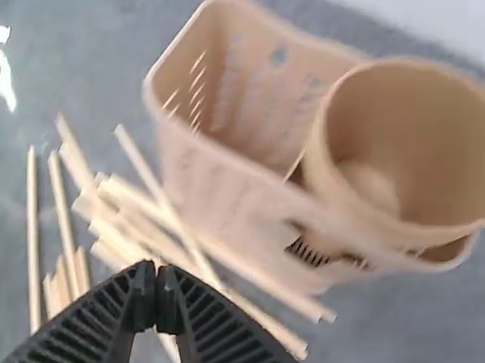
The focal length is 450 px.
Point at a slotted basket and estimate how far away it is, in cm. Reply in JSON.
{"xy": [213, 178], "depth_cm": 22.1}
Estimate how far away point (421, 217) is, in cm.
21.4
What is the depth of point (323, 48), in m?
0.210
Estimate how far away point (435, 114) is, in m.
0.192
